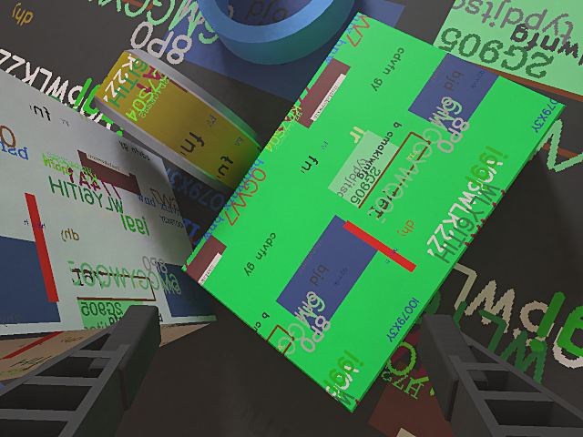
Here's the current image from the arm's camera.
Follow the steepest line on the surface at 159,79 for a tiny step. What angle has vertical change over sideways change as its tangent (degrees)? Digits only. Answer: 12
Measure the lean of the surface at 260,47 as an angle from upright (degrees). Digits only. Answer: 0
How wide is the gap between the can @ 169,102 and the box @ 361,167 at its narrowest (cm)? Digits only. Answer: 0.9
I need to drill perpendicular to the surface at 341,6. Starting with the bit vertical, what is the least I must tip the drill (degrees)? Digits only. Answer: 90
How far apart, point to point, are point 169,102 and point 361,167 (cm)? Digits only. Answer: 8.8
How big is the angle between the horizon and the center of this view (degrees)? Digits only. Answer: 70
